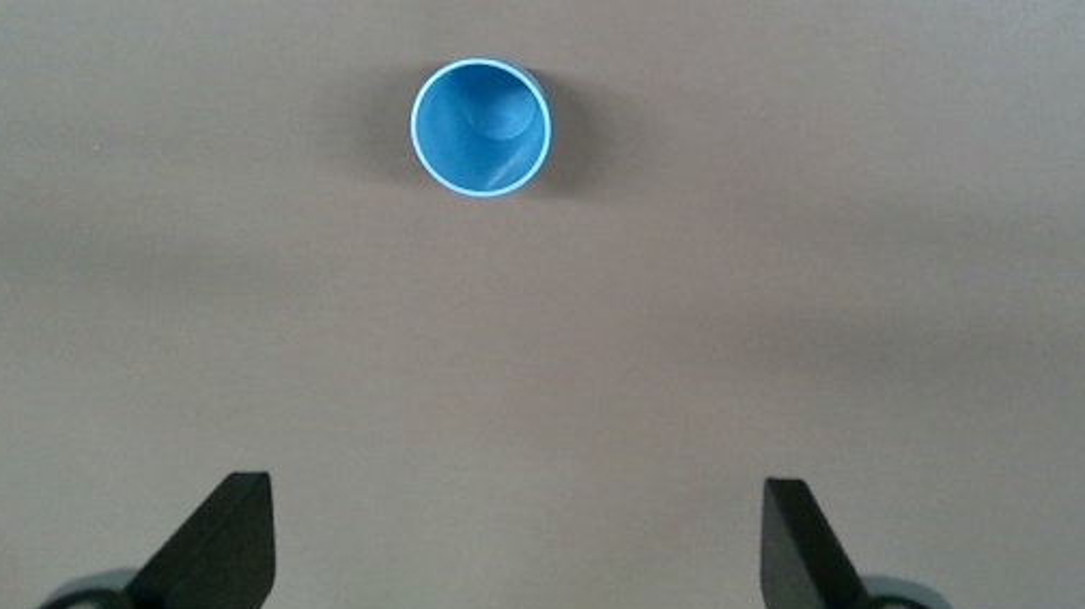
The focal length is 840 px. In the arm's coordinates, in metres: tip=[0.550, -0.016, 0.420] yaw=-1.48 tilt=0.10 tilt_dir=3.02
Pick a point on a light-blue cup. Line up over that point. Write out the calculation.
Light-blue cup: pixel (481, 115)
Spot straight below the gripper: (570, 151)
Error right in the image ≈ -0.060 m
Error up in the image ≈ 0.027 m
Image right, in the arm's axes = (cos(yaw), sin(yaw)) = (cos(-1.48), sin(-1.48)) = (0.091, -0.996)
Image up, in the arm's axes = (-sin(yaw), cos(yaw)) = (0.996, 0.091)
Move = error right × image right + error up × image up = -0.060 × (0.091, -0.996) + 0.027 × (0.996, 0.091) = (0.021, 0.062) m
Target = tip + move = (0.550, -0.016) + (0.021, 0.062) = (0.571, 0.046) m
Distance to move = √(0.021² + 0.062²) = 0.065 m
Lined up before the move (within 0.02 m)? 0.065 ≥ 0.02, so no
